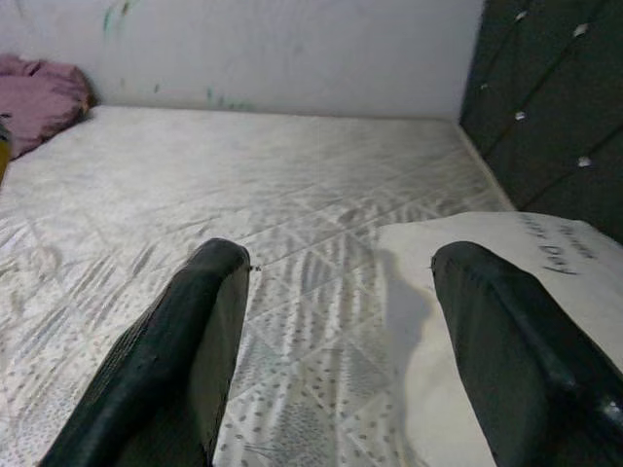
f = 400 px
Q: I'd like the distance from the camera to the spot at (26, 161). In centimeters, please. Reply in plain English.
A: 99.7 cm, roughly.
Q: I'd like the distance from the camera to the spot at (259, 423). In centimeters, please. Reply in plain English.
A: 45.6 cm, roughly.
Q: I'd like the distance from the camera to the spot at (251, 238). In centimeters, please. Reply in plain English.
A: 74.3 cm, roughly.
Q: I'd like the distance from the camera to the spot at (27, 163). In centimeters, please. Reply in plain English.
A: 99.2 cm, roughly.
Q: I'd like the distance from the camera to the spot at (173, 152). In centimeters, please. Reply in plain English.
A: 104.7 cm, roughly.
Q: I'd like the distance from the camera to the spot at (79, 295). In centimeters, please. Reply in plain English.
A: 61.5 cm, roughly.
Q: Please report the distance between the lens and the spot at (558, 185). In centimeters, please. Reply in plain English.
A: The camera is 68.3 cm from the spot at (558, 185).
